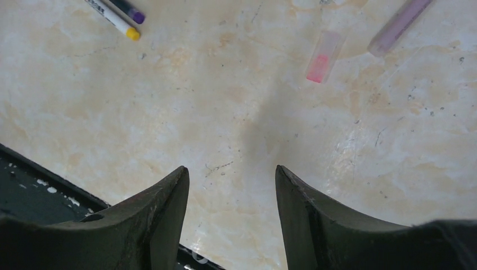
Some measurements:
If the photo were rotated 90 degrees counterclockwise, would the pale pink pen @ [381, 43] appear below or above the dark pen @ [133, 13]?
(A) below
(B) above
(B)

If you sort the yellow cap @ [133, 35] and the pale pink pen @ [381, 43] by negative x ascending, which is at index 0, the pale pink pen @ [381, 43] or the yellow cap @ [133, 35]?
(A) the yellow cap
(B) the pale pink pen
(B)

